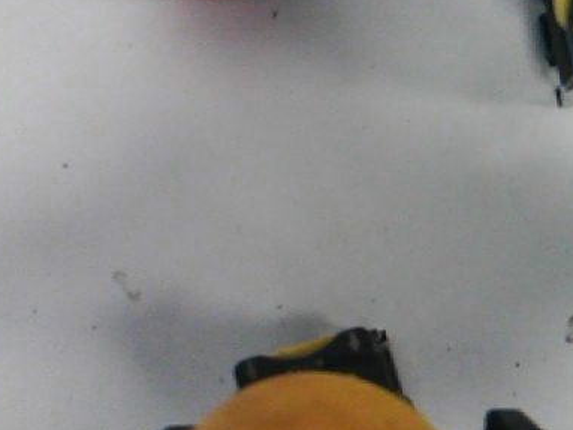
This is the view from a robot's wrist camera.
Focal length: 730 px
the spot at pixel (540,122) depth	15.3cm
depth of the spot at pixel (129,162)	16.3cm
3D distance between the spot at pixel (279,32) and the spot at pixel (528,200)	6.5cm
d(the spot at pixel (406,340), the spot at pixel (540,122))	5.5cm
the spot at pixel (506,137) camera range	15.4cm
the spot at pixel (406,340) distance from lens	15.6cm
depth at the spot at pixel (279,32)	15.9cm
